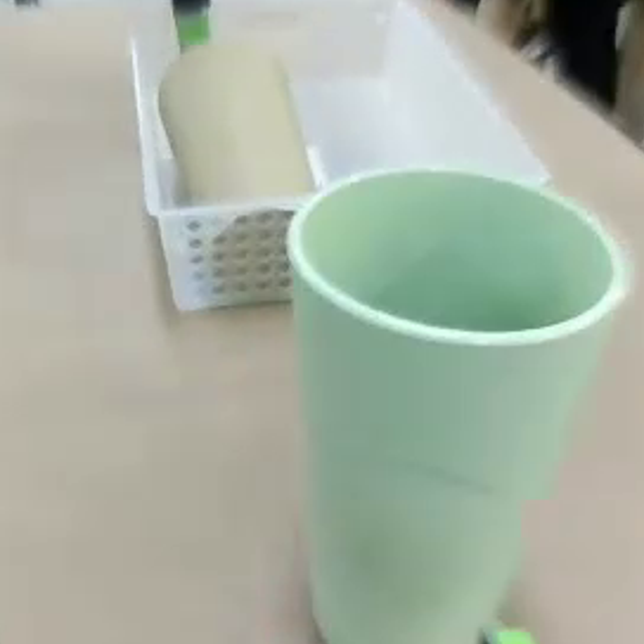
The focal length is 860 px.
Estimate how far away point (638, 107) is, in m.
2.119
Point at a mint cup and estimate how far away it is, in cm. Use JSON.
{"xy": [458, 294], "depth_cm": 26.1}
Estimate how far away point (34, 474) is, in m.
0.376
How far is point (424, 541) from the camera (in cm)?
23.0
